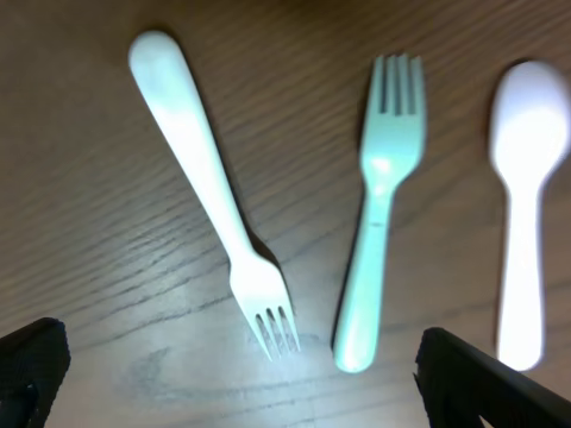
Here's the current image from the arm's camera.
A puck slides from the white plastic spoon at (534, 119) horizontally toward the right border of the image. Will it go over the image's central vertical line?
No.

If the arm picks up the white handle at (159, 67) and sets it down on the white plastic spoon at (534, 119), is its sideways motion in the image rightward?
Yes.

